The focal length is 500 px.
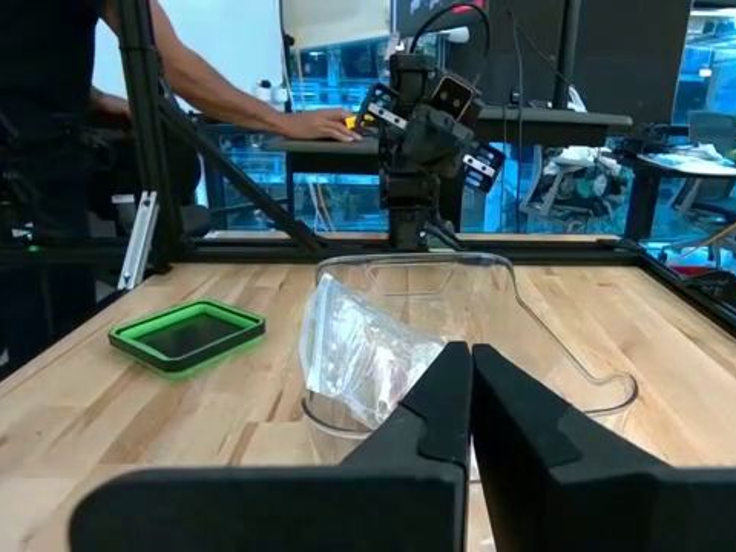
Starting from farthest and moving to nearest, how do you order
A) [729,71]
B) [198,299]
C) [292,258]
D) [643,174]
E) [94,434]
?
1. [729,71]
2. [643,174]
3. [292,258]
4. [198,299]
5. [94,434]

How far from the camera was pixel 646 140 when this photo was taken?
2.378 meters

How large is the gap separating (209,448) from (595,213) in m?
2.771

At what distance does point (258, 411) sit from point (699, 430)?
35.4cm

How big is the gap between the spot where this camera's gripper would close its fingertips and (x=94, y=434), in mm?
375

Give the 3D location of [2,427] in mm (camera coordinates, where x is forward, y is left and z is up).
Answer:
(403, 274, -114)

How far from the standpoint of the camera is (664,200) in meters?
2.703

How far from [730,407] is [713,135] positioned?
2.964 meters

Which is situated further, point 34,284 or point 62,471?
point 34,284

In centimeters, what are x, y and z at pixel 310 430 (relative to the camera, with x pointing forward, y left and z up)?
(38.5, 4.3, -11.8)

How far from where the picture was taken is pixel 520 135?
1.073m

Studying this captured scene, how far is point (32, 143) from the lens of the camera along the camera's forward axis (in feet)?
2.513

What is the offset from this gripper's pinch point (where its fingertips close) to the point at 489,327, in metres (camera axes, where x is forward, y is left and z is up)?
(0.441, -0.115, -0.039)

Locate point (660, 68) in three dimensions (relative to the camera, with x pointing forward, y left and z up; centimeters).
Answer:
(209.8, -132.0, 94.3)

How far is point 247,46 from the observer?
2871 mm

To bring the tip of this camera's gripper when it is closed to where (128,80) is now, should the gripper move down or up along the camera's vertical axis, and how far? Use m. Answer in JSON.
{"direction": "up", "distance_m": 0.275}

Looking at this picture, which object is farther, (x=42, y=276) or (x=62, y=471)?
(x=42, y=276)

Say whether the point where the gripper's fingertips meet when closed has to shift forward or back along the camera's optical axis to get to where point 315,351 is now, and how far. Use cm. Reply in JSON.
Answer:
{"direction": "forward", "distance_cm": 21.4}

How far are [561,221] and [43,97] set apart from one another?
248.9 centimetres

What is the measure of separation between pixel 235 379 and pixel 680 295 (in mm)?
567

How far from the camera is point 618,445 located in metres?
0.059

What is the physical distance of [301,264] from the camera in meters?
0.764

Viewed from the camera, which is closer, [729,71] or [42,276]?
[42,276]

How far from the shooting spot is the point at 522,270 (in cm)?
72.9

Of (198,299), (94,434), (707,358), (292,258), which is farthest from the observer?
(292,258)

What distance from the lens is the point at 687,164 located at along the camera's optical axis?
7.231ft

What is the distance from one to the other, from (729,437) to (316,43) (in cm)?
336.4
